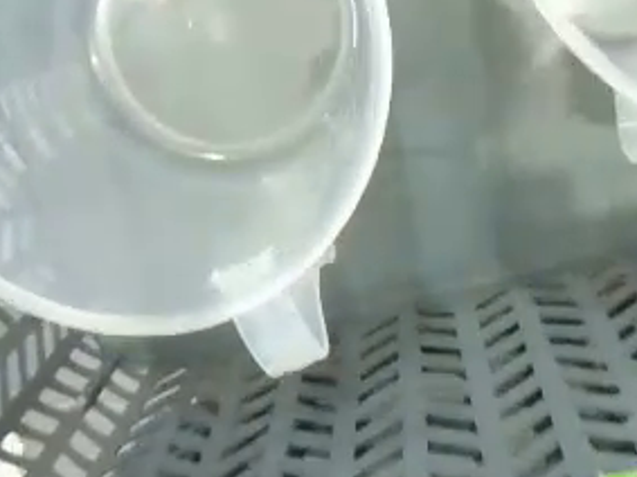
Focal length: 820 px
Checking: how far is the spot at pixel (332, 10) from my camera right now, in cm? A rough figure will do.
23 cm.
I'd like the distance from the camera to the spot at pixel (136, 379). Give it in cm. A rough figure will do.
26 cm.
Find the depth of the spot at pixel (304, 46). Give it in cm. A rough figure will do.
24 cm.
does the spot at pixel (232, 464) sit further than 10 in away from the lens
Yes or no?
No.
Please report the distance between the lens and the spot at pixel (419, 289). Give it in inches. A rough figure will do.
10 in.
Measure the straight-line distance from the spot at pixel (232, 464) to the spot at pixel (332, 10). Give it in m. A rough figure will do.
0.13 m.
